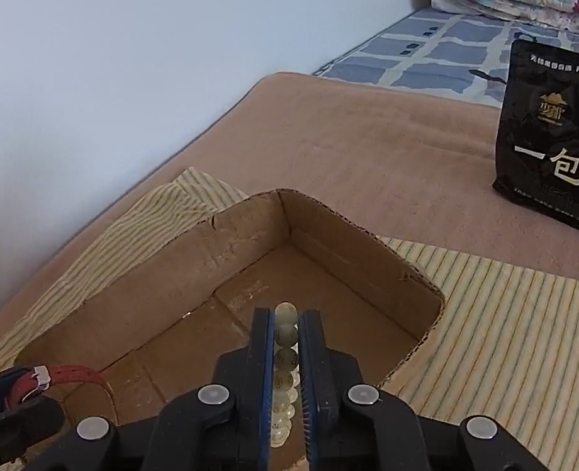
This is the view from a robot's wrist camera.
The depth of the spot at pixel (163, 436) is 6.5 cm.
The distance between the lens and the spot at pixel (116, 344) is 27.3 cm.
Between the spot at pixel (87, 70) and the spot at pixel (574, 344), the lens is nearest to the spot at pixel (574, 344).
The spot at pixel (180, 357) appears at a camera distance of 27.6 cm.
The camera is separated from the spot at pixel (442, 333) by 25.5 cm.
